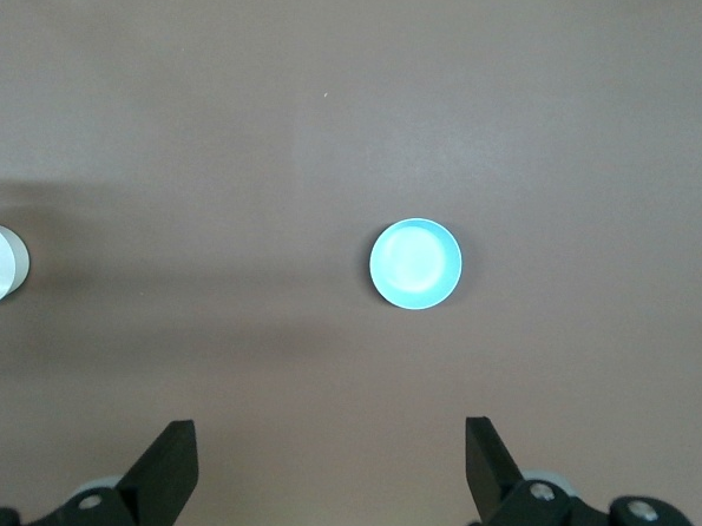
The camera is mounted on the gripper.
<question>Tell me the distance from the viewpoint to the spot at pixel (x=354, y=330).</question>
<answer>About 65.6 centimetres</answer>
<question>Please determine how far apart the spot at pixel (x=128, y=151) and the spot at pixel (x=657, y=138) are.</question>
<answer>About 72.7 centimetres</answer>
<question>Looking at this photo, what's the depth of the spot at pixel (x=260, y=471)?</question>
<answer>About 68.6 centimetres</answer>
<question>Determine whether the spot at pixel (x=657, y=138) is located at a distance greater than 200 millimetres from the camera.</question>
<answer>Yep</answer>
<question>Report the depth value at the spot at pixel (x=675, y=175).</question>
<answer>About 61.9 centimetres</answer>
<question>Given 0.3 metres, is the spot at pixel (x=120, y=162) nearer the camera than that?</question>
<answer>Nope</answer>
